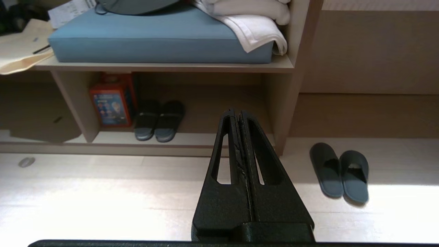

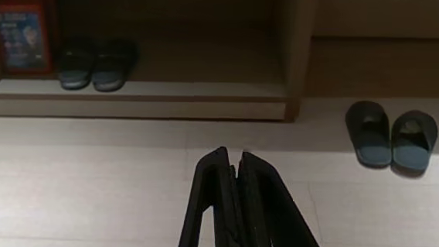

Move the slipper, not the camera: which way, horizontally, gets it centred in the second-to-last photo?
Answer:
left
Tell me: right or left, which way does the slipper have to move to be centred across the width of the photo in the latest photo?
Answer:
left
